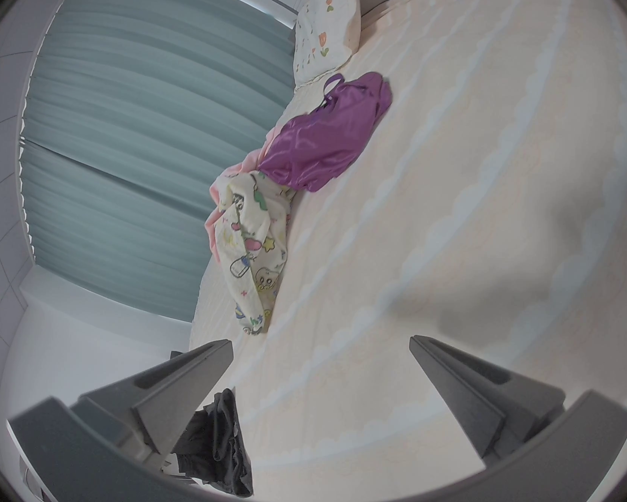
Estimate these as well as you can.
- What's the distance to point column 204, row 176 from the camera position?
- 54.4 inches, roughly.
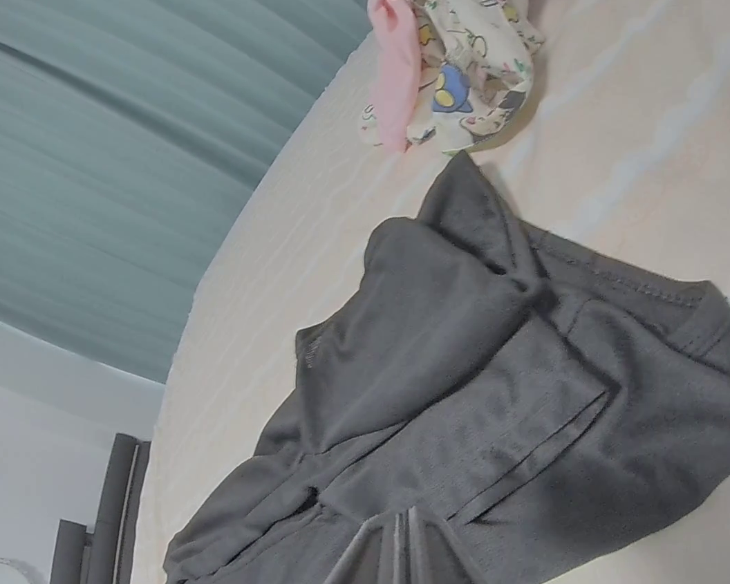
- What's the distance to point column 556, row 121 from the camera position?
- 7.3 inches, roughly.
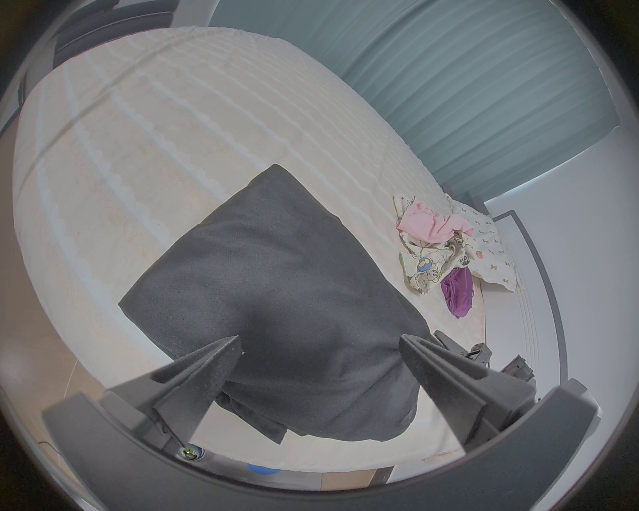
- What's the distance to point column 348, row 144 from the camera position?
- 15.6 inches, roughly.
